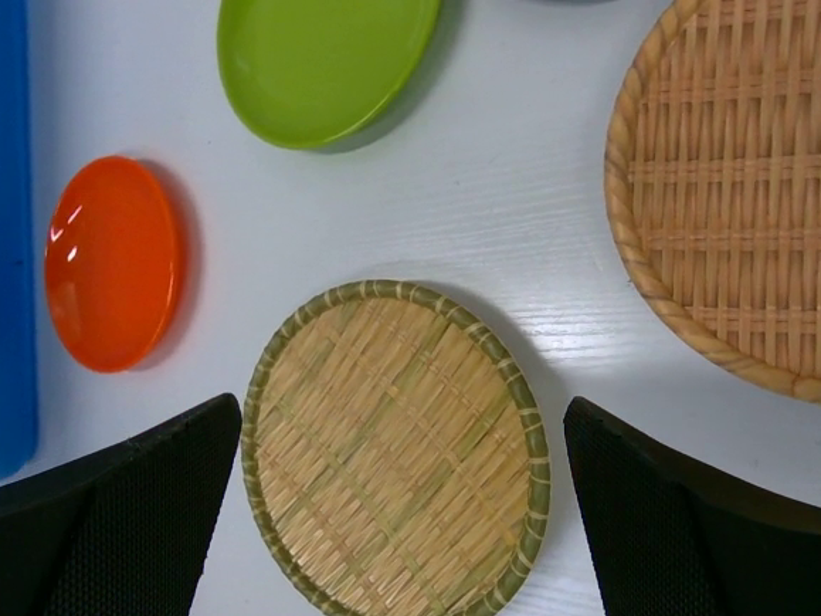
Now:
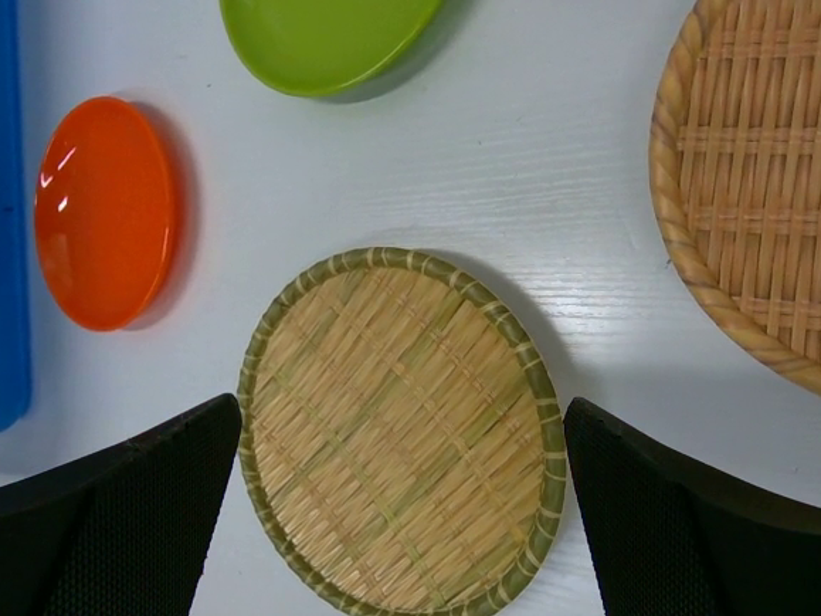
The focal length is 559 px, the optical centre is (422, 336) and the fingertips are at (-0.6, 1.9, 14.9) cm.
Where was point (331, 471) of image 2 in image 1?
[332, 493]
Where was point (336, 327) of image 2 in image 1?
[333, 356]
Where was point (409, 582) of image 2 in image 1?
[410, 594]
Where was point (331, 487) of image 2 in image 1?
[333, 508]
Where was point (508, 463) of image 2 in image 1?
[497, 472]
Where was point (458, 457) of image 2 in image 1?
[451, 471]
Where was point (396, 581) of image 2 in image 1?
[398, 594]
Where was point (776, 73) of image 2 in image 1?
[706, 114]
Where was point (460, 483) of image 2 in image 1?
[454, 495]
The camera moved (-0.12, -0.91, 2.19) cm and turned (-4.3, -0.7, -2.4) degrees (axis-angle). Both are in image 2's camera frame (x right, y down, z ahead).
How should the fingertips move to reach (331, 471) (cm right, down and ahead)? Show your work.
Match in image 1: (332, 493)
Lens distortion: small
Corrected for the turn = (332, 493) rotated by (4.3, 0.7, 2.4) degrees = (335, 445)
Disparity in y = 445 - 471 = -26 px
Pixels from centre = 445 - 336 = 109 px
Depth = (focal length × move down - pixels from centre × move ahead) / disparity = (559 × (-0.91) - 109 × 2.19) / (-26) = (-508.69 - 238.71) / (-26) = -747.4 / (-26) = 28.7 cm
Right of the camera = (x - centre x) × depth / focal length = (331 - 422) × 28.7 / 559 = -4.7 cm
Down from the camera = (y - centre y) × depth / focal length = (471 - 336) × 28.7 / 559 = 6.9 cm
From the fingertips = (right, down, depth) - fingertips = (-4.7, 6.9, 28.7) - (-0.6, 1.9, 14.9) = (-4.1, 5.0, 13.8) cm
Between the fingers? no
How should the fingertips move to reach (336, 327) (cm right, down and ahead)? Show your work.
Match in image 1: (333, 356)
Lens distortion: small, but the shift is too small to rely on once the turn is undone
Depth by eye ≈ 27.3 cm
Right of the camera = (x - centre x) × depth / focal length = (336 - 422) × 27.3 / 559 = -4.2 cm
Down from the camera = (y - centre y) × depth / focal length = (327 - 336) × 27.3 / 559 = -0.4 cm
From the fingertips = (right, down, depth) - fingertips = (-4.2, -0.4, 27.3) - (-0.6, 1.9, 14.9) = (-3.6, -2.3, 12.4) cm
Between the fingers? no
